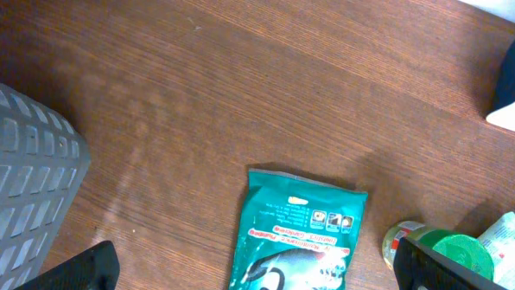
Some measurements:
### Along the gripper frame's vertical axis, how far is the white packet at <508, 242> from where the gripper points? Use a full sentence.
The up/down offset of the white packet at <508, 242> from the tool axis, in the tool frame, is 0.156 m down.

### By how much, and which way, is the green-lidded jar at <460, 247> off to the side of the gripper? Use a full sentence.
The lateral move that lines the hand up with the green-lidded jar at <460, 247> is 0.187 m right.

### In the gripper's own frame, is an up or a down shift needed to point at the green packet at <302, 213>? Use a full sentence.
For pointing at the green packet at <302, 213>, the required vertical shift in the tool frame is down.

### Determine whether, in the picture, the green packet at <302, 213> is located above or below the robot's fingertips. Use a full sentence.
In the picture, the green packet at <302, 213> is above the robot's fingertips.

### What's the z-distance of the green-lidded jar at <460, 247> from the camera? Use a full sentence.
The depth of the green-lidded jar at <460, 247> is 0.257 m.

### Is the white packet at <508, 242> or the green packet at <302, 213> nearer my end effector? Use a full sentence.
Of the green packet at <302, 213> and the white packet at <508, 242>, the fingertips are closer to the green packet.

